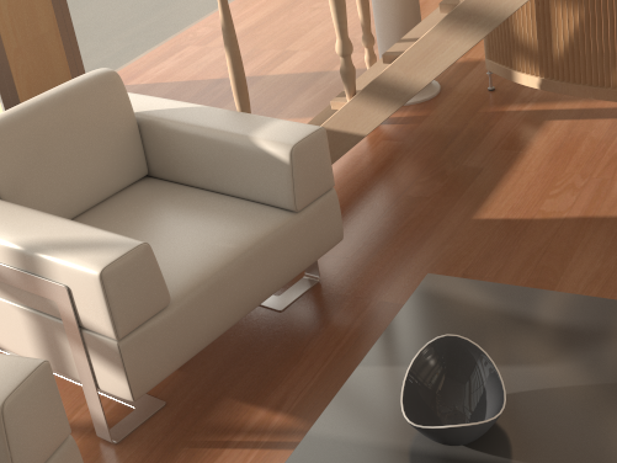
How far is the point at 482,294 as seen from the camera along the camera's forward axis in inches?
109

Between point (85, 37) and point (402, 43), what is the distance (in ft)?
8.24

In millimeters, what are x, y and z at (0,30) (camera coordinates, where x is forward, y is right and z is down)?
(4946, -1383, -908)

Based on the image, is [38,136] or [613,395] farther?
[38,136]

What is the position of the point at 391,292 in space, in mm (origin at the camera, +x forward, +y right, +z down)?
(3411, 258, 189)

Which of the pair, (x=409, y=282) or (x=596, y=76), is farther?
(x=596, y=76)

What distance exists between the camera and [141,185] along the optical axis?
3446mm

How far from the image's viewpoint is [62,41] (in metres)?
5.29

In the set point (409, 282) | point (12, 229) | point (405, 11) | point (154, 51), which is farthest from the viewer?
point (154, 51)

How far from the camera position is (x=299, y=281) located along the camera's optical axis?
355 cm

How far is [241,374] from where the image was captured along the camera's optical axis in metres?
3.16

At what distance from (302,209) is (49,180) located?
741 mm

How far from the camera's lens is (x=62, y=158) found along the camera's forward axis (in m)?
3.25

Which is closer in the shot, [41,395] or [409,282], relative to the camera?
[41,395]

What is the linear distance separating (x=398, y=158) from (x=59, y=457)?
2.19m

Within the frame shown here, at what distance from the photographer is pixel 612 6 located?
398cm

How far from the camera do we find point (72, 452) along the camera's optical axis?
2431mm

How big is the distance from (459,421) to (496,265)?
118 cm

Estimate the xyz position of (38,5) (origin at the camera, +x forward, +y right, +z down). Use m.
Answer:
(5.13, -1.26, -1.06)

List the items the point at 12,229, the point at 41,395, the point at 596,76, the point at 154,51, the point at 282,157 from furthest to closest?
1. the point at 154,51
2. the point at 596,76
3. the point at 282,157
4. the point at 12,229
5. the point at 41,395

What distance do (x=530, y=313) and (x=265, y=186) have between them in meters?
0.91

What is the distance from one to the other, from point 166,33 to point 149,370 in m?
3.52

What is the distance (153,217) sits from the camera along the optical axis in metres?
3.22
